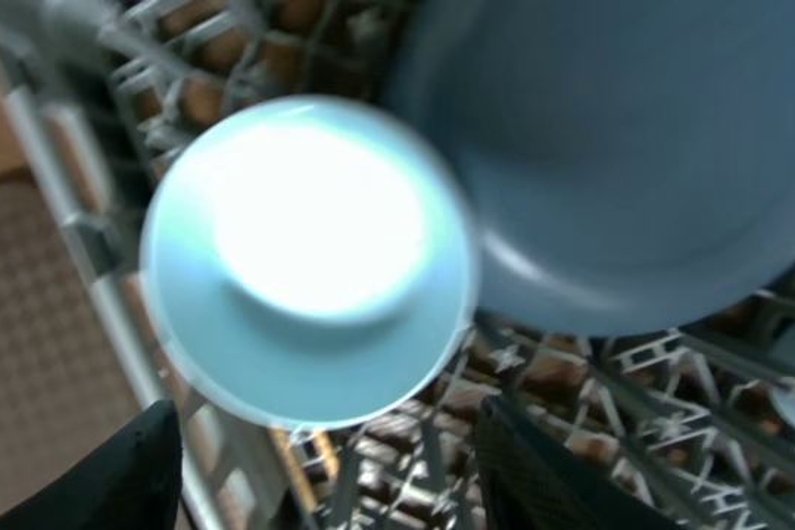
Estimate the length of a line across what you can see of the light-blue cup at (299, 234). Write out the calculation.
True size ≈ 12.5 cm
Edge pixels: (253, 108), (366, 418)
Apparent size = √((366 - 253)² + (418 - 108)²) = 330 px
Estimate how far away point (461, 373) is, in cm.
29.5
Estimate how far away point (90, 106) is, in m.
0.28
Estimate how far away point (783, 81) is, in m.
0.17
